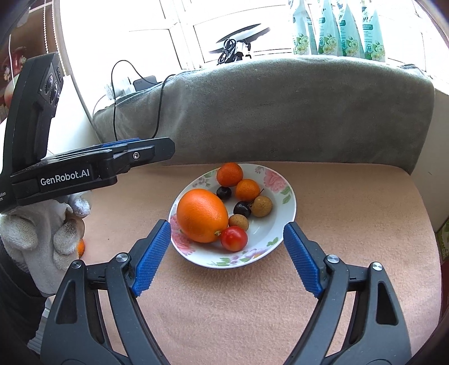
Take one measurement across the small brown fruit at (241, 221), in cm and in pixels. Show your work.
Physical span ≈ 2.7 cm
Endpoints: (229, 218), (249, 224)
Apparent span = sqrt((249 - 229)^2 + (224 - 218)^2) = 21 px
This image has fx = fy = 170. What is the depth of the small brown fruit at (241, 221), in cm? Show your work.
Distance = focal length * physical span / apparent span = 170 * 2.7 / 21 = 21.9 cm
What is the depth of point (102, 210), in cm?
35.0
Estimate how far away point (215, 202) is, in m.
0.209
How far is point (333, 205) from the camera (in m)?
0.211
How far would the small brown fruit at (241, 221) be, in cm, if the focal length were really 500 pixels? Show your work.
Distance = focal length * physical span / apparent span = 500 * 2.7 / 21 = 64.3 cm
